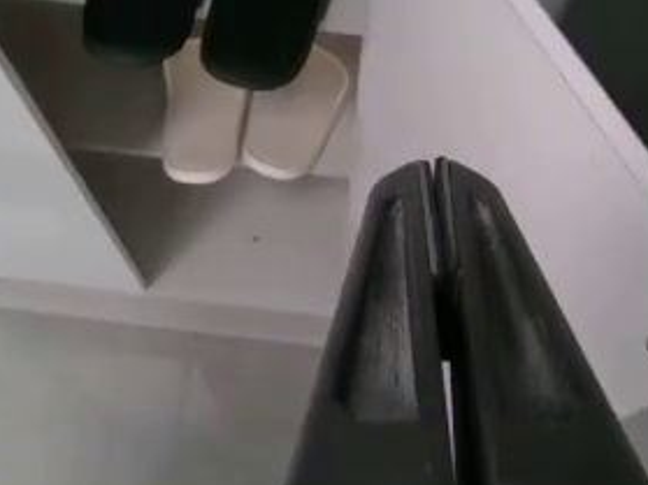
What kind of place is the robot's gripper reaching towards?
A white shoe cabinet
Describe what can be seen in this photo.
A black two-fingered gripper points up from the bottom of the view, with its fingers closed together. Beyond it is a white cabinet holding cream slippers, with a dark pair partly visible above them. A pale grey floor shows at the lower left.
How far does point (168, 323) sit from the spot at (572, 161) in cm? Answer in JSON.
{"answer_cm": 90.7}
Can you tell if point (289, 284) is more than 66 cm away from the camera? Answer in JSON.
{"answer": true}
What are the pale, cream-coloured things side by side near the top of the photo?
A pair of slippers
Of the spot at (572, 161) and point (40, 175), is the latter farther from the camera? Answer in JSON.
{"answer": true}
